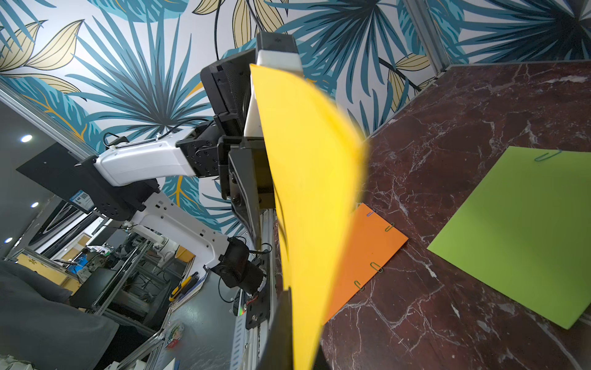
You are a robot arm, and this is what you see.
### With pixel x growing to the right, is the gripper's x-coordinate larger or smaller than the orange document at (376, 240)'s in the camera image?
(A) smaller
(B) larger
(A) smaller

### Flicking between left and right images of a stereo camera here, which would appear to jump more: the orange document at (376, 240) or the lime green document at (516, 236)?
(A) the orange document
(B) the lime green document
(B) the lime green document

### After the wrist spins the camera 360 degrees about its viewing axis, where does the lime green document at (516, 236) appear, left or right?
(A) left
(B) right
(B) right

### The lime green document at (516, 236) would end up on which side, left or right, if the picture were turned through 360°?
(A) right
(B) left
(A) right

